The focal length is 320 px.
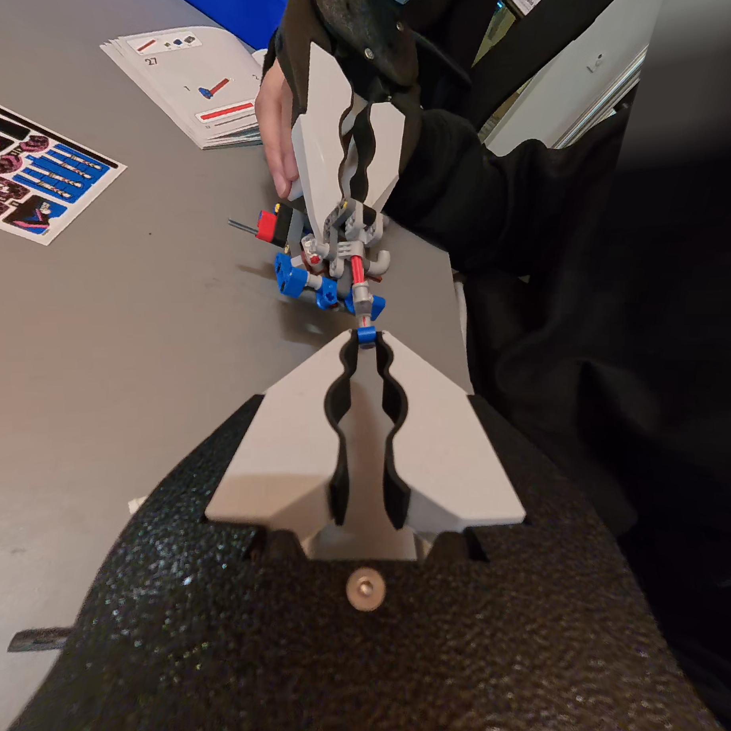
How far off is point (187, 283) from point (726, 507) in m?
0.358

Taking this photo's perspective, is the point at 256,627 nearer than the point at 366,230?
Yes

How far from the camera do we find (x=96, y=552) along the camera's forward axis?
114mm

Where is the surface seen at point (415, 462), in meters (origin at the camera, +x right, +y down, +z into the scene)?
(0.012, 0.023, 0.076)

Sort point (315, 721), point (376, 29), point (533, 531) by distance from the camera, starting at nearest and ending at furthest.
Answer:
point (315, 721), point (533, 531), point (376, 29)

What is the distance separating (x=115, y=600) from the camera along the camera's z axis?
0.052 meters

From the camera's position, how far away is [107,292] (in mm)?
158

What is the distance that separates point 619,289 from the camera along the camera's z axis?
0.269 m

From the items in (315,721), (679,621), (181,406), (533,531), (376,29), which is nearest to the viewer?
(315,721)

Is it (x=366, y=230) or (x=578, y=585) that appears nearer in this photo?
(x=578, y=585)

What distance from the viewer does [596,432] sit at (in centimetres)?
26.3

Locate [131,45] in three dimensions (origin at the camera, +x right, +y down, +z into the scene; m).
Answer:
(-0.179, -0.245, 0.249)

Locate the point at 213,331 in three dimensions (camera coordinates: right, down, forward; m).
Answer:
(-0.083, -0.019, 0.176)

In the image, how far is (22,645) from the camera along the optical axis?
0.094m

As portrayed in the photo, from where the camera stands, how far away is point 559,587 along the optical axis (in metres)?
0.053

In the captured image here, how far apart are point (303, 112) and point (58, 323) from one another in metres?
0.150

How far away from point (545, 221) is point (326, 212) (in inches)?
11.47

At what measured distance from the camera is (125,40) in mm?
249

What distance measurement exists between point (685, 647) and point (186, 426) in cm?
34.3

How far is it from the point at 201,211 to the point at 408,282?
0.170 m

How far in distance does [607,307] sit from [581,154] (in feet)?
0.581

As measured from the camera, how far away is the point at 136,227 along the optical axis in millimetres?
183

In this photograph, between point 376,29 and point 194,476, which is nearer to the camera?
point 194,476
